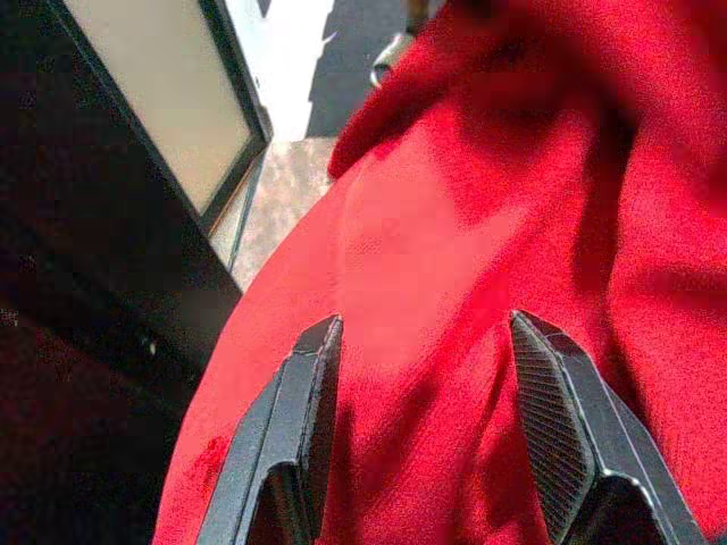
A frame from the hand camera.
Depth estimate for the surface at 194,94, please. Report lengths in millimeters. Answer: Estimated at 820 mm.
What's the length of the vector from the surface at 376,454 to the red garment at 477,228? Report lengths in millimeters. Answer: It's about 64 mm.
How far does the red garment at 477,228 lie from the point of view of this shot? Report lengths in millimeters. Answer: Its depth is about 127 mm.
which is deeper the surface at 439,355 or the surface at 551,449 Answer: The surface at 439,355, I'd say.
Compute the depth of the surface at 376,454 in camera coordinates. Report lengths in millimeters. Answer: Its depth is about 106 mm.
